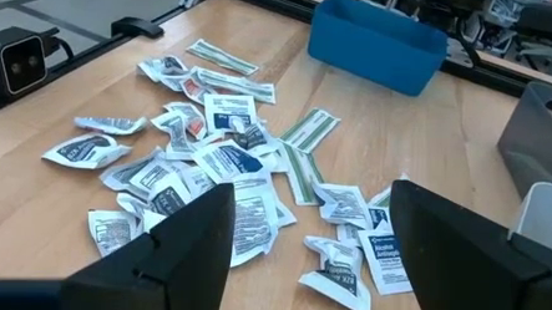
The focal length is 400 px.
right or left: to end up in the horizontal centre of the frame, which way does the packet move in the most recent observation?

right

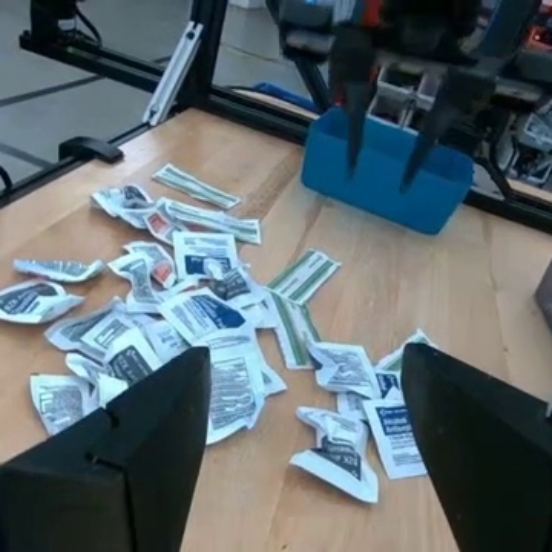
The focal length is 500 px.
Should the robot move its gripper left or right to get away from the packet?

right

